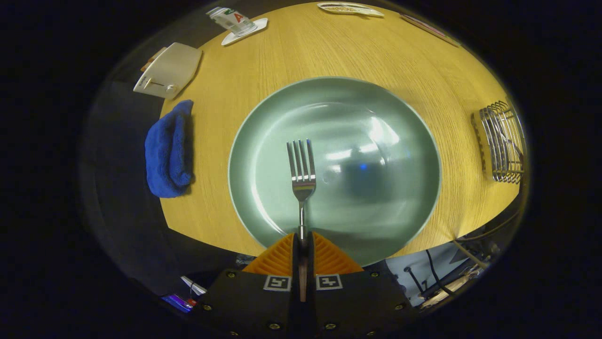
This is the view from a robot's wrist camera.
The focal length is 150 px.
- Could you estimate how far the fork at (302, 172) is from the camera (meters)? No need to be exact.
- 0.14 m
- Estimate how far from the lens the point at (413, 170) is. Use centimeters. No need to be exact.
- 11 cm
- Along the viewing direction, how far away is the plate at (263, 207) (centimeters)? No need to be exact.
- 15 cm
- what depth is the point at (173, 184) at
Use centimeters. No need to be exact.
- 17 cm
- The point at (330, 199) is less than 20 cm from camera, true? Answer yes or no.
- Yes
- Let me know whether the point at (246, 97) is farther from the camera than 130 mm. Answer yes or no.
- Yes
